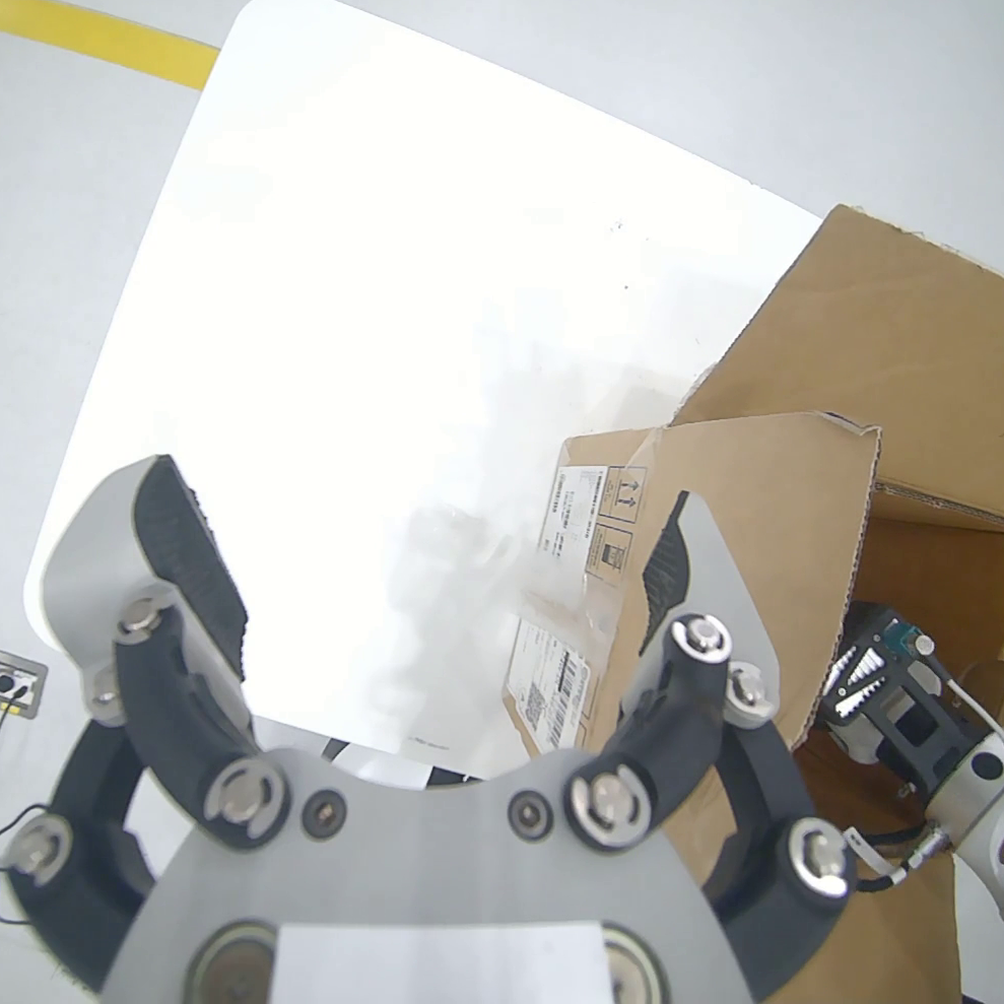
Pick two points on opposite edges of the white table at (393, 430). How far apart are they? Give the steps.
Actual size: about 59.7 cm
Edge pixels: (269, 718), (541, 87)
Size in the image = sqrt((541 - 269)^2 + (718 - 87)^2) = 687 px
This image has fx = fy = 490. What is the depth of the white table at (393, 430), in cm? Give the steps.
Distance = focal length * actual size / size in the image = 490 * 59.7 / 687 = 42.6 cm
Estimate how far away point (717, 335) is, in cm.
43.6
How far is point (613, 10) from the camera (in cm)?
103.5
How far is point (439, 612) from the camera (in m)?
0.419
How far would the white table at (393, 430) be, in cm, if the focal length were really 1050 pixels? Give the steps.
Distance = focal length * actual size / size in the image = 1050 * 59.7 / 687 = 91.2 cm
